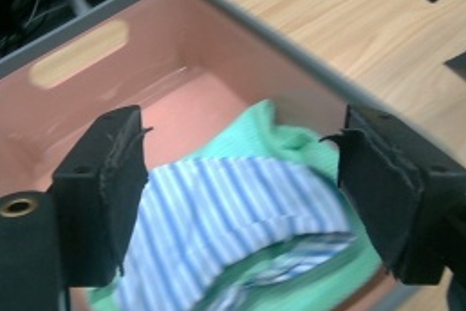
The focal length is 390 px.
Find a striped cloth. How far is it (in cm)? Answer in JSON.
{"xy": [226, 208], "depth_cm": 23.2}
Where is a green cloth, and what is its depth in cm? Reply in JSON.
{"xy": [286, 306], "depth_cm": 21.3}
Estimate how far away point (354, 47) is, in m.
0.337
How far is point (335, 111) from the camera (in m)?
0.215
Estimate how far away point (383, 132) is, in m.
0.092
